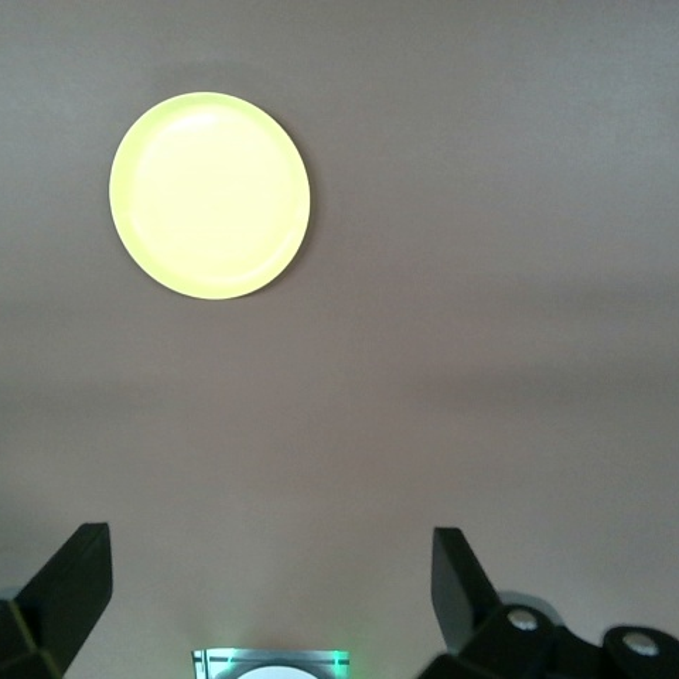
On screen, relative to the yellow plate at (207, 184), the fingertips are lower.
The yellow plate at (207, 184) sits 0.415 meters from the gripper's fingertips.
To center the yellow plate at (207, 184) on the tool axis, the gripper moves 0.085 meters left and 0.165 meters up.
